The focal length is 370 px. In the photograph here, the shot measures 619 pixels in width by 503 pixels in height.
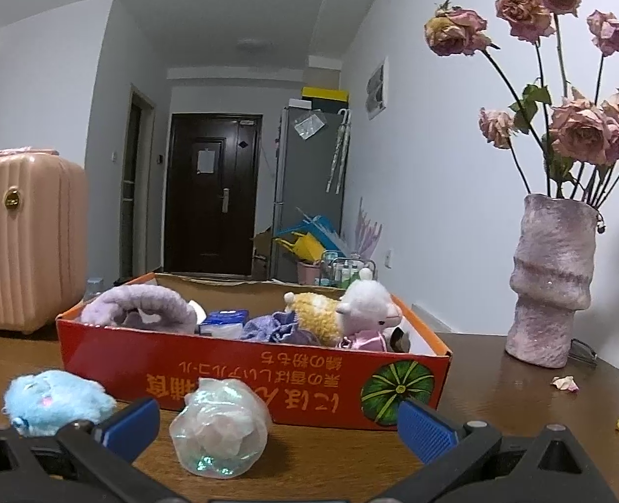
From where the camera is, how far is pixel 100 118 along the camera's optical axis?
243.4 cm

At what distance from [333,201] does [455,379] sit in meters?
2.702

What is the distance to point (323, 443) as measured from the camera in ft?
0.802

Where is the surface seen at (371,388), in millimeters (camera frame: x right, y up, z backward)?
(48, -102, -260)

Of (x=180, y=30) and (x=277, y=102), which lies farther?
(x=277, y=102)

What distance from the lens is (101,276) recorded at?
2.752 metres

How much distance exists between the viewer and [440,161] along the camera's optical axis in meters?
1.328

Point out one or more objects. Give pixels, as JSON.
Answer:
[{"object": "red box", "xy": [260, 383]}]

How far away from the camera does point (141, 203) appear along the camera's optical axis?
3680mm

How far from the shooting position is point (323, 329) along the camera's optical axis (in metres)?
0.389

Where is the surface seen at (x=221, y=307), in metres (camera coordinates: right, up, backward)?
(-0.118, -0.074, -0.479)

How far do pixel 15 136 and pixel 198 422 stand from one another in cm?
314.5

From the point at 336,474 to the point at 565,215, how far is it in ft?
1.439

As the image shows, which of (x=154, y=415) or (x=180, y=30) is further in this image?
(x=180, y=30)

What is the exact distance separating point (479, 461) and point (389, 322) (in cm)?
28.5

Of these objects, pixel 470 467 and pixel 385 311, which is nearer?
pixel 470 467

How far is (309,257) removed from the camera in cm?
254.6

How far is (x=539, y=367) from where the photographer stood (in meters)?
0.436
